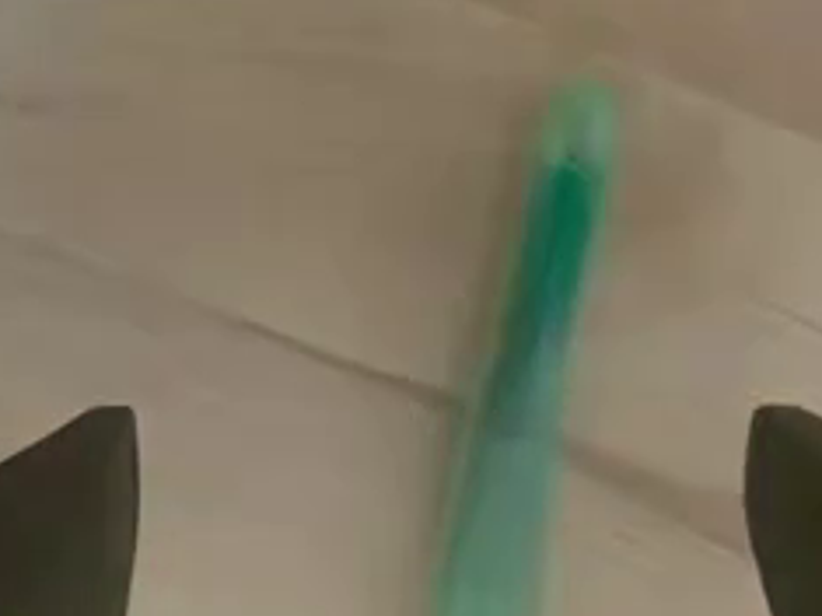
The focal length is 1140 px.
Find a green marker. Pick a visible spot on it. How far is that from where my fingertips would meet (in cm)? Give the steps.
Where the fingertips would meet: at (456, 456), depth ≈ 10.9 cm
Green marker: at (508, 439), depth ≈ 14.4 cm
Ahead = object depth - fingertip depth = 14.4 - 10.9 = 3.5 cm
Right of the fingertips ≈ 1.0 cm
Down from the fingertips ≈ 0.4 cm
Total distance = √(ahead² + right² + down²) = √(3.5² + 1.0² + 0.4²) = 3.7 cm
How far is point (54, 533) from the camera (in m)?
0.080
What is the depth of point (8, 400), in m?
0.147
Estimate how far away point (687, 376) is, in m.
0.144
